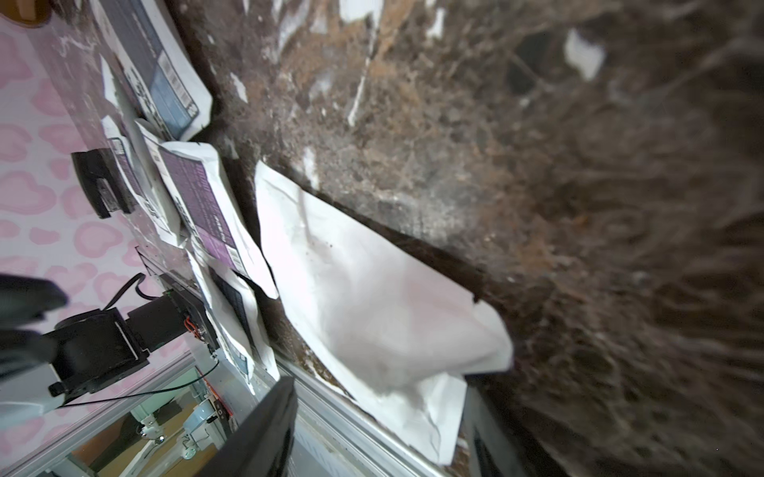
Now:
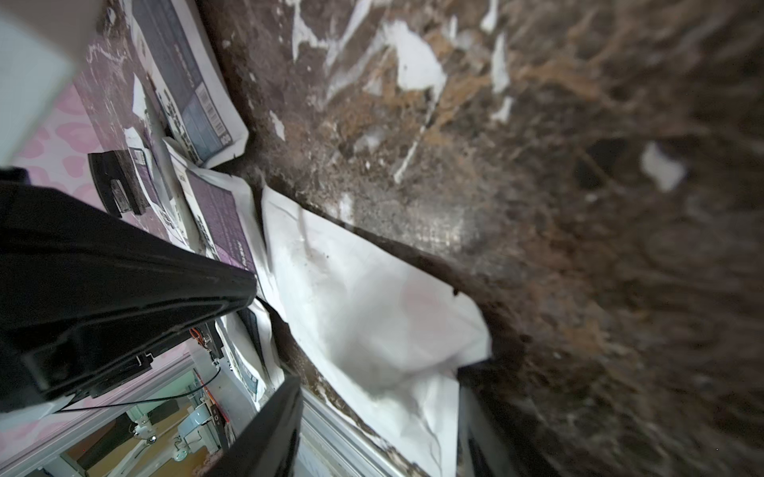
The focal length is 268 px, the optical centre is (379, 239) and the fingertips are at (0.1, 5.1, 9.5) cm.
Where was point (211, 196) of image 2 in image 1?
[184, 170]
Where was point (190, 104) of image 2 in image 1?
[155, 77]
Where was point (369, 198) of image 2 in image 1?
[329, 148]
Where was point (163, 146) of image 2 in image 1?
[136, 128]
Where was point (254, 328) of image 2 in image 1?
[240, 307]
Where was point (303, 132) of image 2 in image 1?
[263, 89]
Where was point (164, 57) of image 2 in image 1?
[125, 30]
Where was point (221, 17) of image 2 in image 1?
out of view
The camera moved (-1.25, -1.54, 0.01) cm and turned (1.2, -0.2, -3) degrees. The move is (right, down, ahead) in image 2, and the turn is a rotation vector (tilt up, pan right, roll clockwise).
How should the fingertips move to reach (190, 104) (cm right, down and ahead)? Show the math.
In image 1: (155, 77)
Lens distortion: small
Corrected for the turn = (155, 77) rotated by (-1.2, 0.2, 3) degrees = (168, 74)
Disparity in y = 74 - 104 = -30 px
Pixels from centre = 74 - 239 = -165 px
Depth = (focal length * move down - pixels from centre * move ahead) / disparity = (268 * (-1.54) - (-165) * 0.01) / (-30) = (-412.72 - (-1.65)) / (-30) = -411.07 / (-30) = 13.7 cm
Right of the camera ~ -9.7 cm
Down from the camera ~ -6.5 cm
Offset = (right, down, depth) - fingertips = (-9.7, -6.5, 13.7) - (0.1, 5.1, 9.5) = (-9.8, -11.6, 4.2) cm
Would closing now pinch that exact spot? no
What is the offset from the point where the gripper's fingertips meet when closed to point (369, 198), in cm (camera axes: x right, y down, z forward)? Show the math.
In image 1: (329, 148)
Lens distortion: small
Corrected for the turn = (329, 148) rotated by (-1.2, 0.2, 3) degrees = (335, 152)
Disparity in y = 152 - 198 = -46 px
Pixels from centre = 152 - 239 = -87 px
Depth = (focal length * move down - pixels from centre * move ahead) / disparity = (268 * (-1.54) - (-87) * 0.01) / (-46) = (-412.72 - (-0.87)) / (-46) = -411.85 / (-46) = 9.0 cm
Right of the camera = (x - centre x) * depth / focal length = (369 - 379) * 9.0 / 268 = -0.3 cm
Down from the camera = (y - centre y) * depth / focal length = (198 - 239) * 9.0 / 268 = -1.4 cm
Offset = (right, down, depth) - fingertips = (-0.3, -1.4, 9.0) - (0.1, 5.1, 9.5) = (-0.4, -6.5, -0.5) cm
Would closing now pinch that exact spot? no
